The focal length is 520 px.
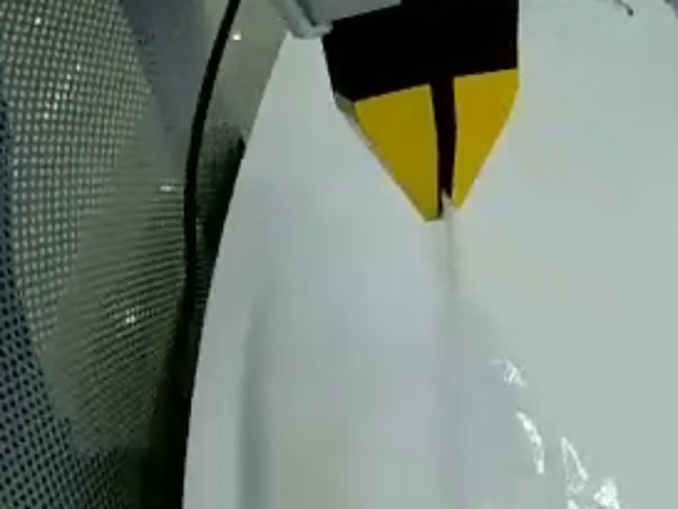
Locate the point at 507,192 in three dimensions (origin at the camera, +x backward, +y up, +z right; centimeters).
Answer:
(-33.6, 4.4, 11.0)

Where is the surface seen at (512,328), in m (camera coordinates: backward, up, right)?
(-0.262, -0.038, 0.091)

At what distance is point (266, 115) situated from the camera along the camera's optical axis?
0.313m

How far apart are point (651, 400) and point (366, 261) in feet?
0.613

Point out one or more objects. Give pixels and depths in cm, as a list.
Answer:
- zip bag (550, 500): 20.3 cm

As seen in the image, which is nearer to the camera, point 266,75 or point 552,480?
point 552,480

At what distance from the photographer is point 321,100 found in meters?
0.339

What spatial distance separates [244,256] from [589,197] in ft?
0.887

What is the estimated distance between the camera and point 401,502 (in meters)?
0.189

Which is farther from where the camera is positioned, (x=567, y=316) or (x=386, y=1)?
(x=567, y=316)

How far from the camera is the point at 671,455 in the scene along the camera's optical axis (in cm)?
23.7

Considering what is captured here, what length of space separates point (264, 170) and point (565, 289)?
7.41 inches

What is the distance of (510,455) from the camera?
214mm

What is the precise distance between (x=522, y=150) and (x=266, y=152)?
0.647ft

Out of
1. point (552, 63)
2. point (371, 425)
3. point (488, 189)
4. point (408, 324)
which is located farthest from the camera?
point (552, 63)

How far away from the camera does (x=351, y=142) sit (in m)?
0.319

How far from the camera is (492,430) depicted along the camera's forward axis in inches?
8.66

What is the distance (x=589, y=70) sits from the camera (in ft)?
1.835
